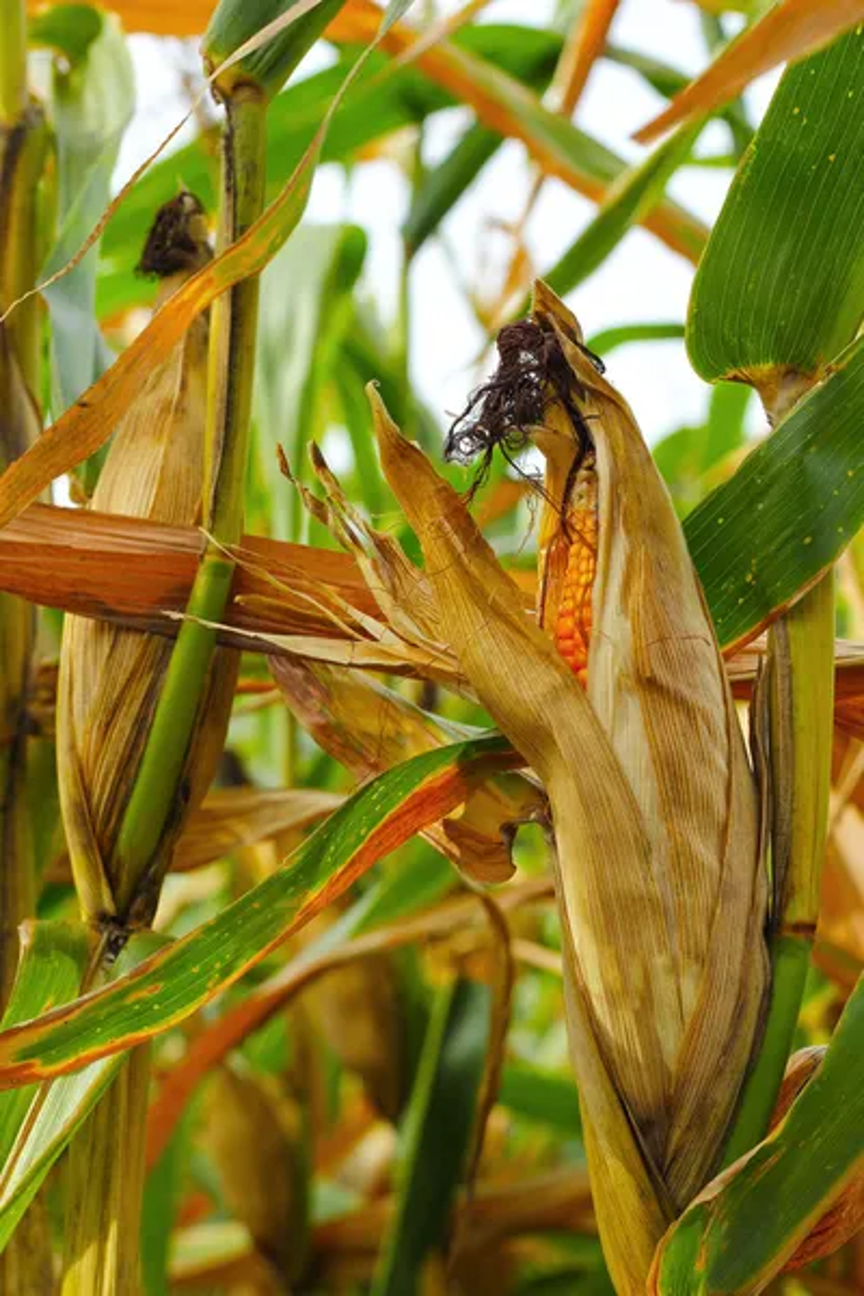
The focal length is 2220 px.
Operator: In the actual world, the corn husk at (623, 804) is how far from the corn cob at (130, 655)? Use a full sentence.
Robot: Measured point to point, the corn husk at (623, 804) and the corn cob at (130, 655) are 184mm apart.
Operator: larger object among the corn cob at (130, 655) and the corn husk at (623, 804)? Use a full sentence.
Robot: Comparing the corn cob at (130, 655) and the corn husk at (623, 804), the one that measures more along its longest axis is the corn husk.
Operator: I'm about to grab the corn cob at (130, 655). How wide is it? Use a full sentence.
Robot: The breadth of the corn cob at (130, 655) is about 54mm.
